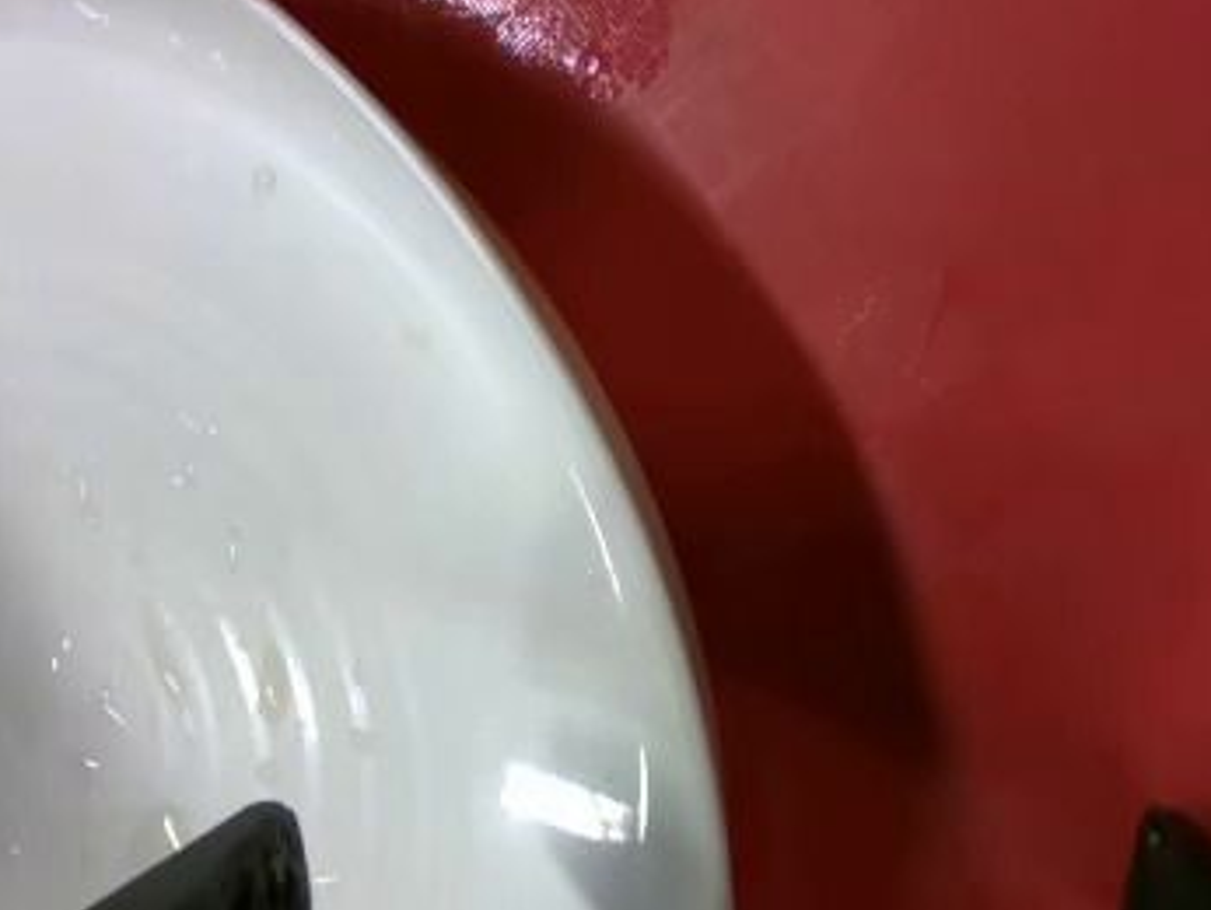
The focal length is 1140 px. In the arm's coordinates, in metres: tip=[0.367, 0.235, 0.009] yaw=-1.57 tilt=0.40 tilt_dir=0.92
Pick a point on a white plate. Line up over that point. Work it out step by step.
White plate: pixel (64, 519)
Spot straight below the gripper: (768, 770)
Error right in the picture ≈ -0.075 m
Error up in the picture ≈ 0.021 m
Picture right, in the arm's axes = (cos(yaw), sin(yaw)) = (cos(-1.57), sin(-1.57)) = (0.001, -1.000)
Picture up, in the arm's axes = (-sin(yaw), cos(yaw)) = (1.000, 0.001)
Move = error right × picture right + error up × picture up = -0.075 × (0.001, -1.000) + 0.021 × (1.000, 0.001) = (0.021, 0.075) m
Goal = tip + move = (0.367, 0.235) + (0.021, 0.075) = (0.388, 0.310) m
Distance to move = √(0.021² + 0.075²) = 0.078 m
Lined up already (within 0.02 m)? 0.078 ≥ 0.02, so no
